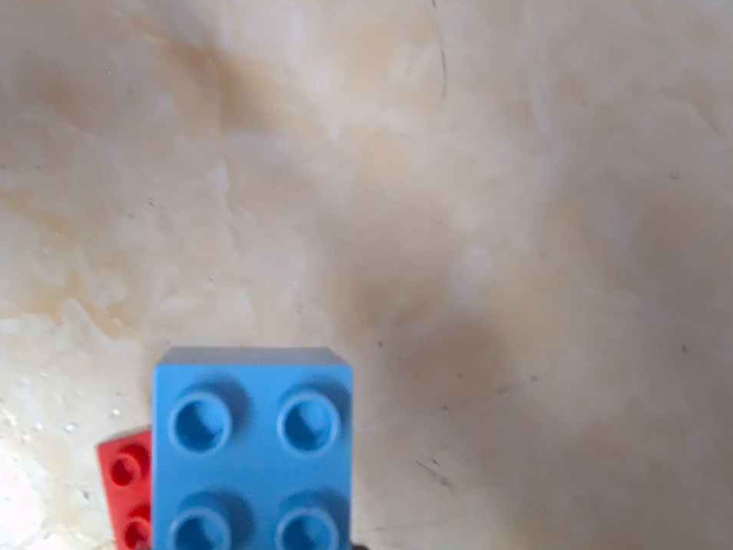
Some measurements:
### Next, the distance between the surface at (100, 417) and the surface at (706, 371). Use cm.
roughly 21.7 cm

### Next, the distance between the surface at (62, 271) and the surface at (557, 474). Use cm.
roughly 18.9 cm

### Next, the distance between the surface at (544, 27) and the surface at (366, 181). Use cm.
roughly 8.9 cm

### Let me know the depth of the surface at (5, 71). Use cm.
roughly 17.0 cm

### Which lies at the greater depth: the surface at (544, 27) or the surface at (62, 271)?
the surface at (544, 27)

### Say the depth of the surface at (706, 371). Use cm.
roughly 21.7 cm

### Does the surface at (366, 181) appear closer to the camera than the surface at (100, 417) in this picture? Yes or no?
no

